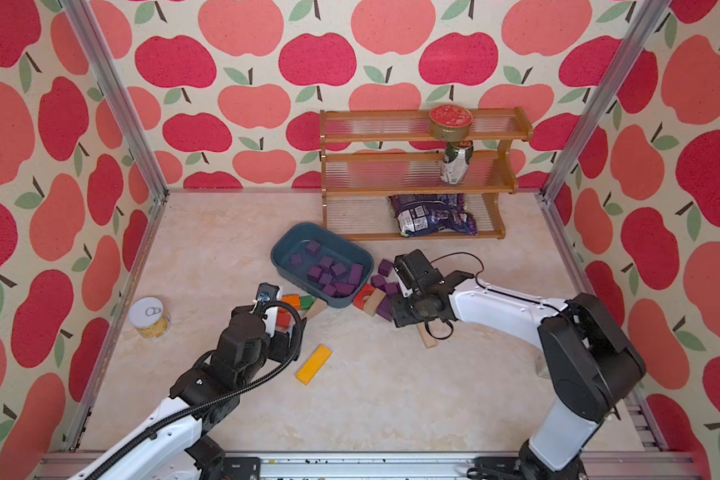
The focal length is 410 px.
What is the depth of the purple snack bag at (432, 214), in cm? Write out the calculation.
Endpoints: (394, 214), (471, 214)
Actual span ≈ 20.5 cm
Apparent span = 471 - 394 = 77 px
Depth = focal length · actual span / apparent span = 410 · 20.5 / 77 = 109.2 cm
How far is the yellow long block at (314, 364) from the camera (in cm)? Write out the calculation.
Endpoints: (298, 380), (330, 348)
Actual span ≈ 9.5 cm
Apparent span = √((330 - 298)² + (380 - 348)²) = 45 px
Depth = focal length · actual span / apparent span = 410 · 9.5 / 45 = 86.6 cm
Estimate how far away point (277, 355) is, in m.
0.739
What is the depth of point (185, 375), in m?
0.616
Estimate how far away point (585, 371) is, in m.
0.473
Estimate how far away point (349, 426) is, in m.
0.820
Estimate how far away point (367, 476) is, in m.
0.769
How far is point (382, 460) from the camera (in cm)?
78.9
